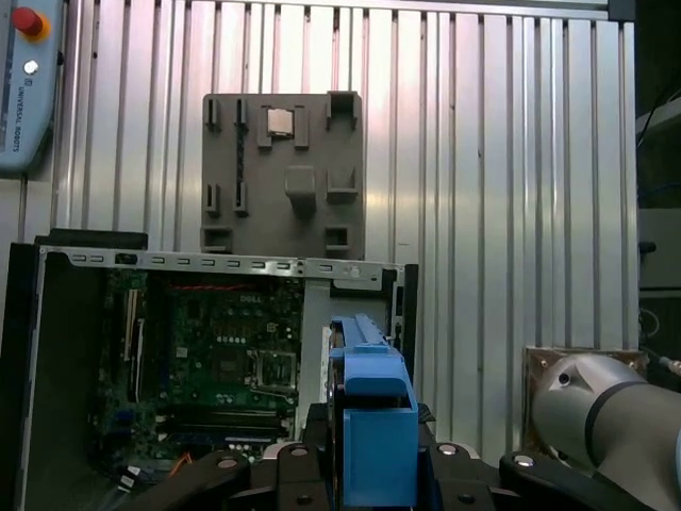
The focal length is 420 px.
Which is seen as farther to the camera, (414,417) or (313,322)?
(313,322)

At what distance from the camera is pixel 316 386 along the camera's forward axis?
0.386 m

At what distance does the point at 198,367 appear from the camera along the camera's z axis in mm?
520

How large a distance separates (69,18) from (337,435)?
2.206 ft

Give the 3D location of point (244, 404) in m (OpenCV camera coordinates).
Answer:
(-0.116, 0.177, 0.520)

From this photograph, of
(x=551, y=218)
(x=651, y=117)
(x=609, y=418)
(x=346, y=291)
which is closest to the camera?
(x=346, y=291)

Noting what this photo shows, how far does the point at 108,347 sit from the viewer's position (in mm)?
515

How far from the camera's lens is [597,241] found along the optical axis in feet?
1.868

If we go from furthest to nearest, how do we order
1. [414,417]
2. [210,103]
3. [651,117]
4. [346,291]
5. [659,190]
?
[659,190], [651,117], [210,103], [346,291], [414,417]

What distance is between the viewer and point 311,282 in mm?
391

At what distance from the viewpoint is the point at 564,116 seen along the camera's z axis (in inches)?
22.74

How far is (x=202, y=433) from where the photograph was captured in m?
0.503

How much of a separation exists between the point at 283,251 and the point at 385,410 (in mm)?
433

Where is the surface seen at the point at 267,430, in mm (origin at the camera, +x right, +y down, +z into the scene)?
(-85, 206, 510)

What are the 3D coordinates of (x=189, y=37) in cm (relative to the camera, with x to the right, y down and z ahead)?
(-19.9, -29.9, 56.1)

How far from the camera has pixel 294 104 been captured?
21.68 inches

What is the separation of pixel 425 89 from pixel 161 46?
0.359 metres

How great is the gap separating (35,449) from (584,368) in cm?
58.9

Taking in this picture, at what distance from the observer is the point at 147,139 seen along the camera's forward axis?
55.1 cm

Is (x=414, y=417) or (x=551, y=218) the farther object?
(x=551, y=218)

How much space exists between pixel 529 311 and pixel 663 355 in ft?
3.955

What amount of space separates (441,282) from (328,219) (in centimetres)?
17.0
